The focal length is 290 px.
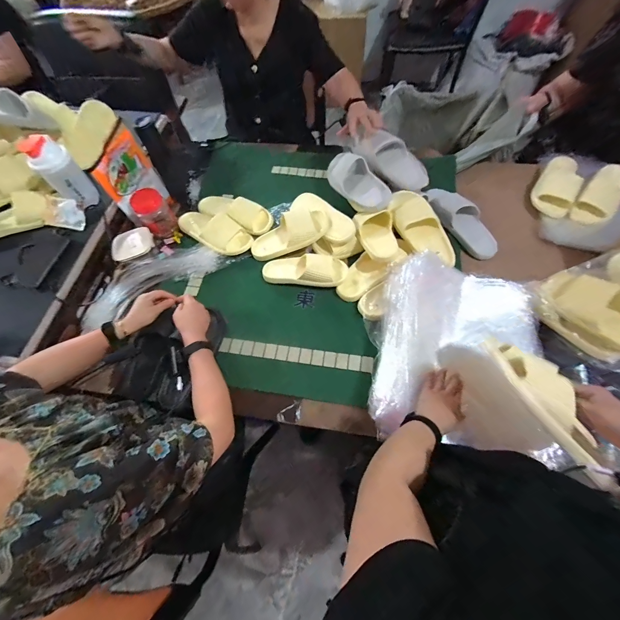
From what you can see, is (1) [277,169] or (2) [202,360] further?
(1) [277,169]

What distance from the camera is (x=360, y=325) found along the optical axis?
748mm

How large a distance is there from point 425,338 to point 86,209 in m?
0.96

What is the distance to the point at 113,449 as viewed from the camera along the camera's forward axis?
0.43 metres

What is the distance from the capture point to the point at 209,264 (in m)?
0.83

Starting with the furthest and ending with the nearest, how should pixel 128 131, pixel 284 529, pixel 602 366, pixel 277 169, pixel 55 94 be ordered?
pixel 55 94
pixel 284 529
pixel 277 169
pixel 128 131
pixel 602 366

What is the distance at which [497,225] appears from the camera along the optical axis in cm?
98.4

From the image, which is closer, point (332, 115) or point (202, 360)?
point (202, 360)

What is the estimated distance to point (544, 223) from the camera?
2.707 ft

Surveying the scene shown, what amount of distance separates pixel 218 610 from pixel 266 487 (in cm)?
38.9

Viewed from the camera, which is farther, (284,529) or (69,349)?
(284,529)

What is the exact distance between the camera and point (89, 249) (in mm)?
802

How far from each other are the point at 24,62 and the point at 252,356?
148.6cm

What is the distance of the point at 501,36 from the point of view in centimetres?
163.2

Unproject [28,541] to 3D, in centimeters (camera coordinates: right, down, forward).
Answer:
(-30.7, 25.2, 31.7)

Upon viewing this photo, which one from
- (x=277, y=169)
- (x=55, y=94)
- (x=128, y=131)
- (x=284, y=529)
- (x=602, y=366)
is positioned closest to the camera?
(x=602, y=366)

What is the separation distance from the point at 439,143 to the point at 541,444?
108.4 centimetres

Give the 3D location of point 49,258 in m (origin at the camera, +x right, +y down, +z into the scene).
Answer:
(-0.683, -0.135, 0.762)

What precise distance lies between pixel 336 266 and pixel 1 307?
0.86 metres

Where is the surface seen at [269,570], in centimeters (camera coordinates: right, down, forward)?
(-14.8, 95.4, 106.4)

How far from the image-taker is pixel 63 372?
60.3 centimetres

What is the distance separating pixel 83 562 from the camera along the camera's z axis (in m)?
0.35

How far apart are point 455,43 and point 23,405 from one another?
2281 mm
